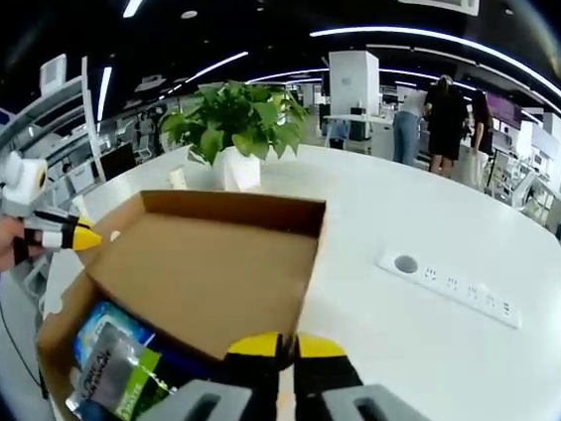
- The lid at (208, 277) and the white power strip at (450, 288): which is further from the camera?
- the white power strip
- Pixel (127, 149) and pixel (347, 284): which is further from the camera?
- pixel (127, 149)
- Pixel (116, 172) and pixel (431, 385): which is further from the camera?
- pixel (116, 172)
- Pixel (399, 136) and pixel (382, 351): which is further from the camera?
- pixel (399, 136)
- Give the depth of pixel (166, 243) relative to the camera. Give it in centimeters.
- 22cm
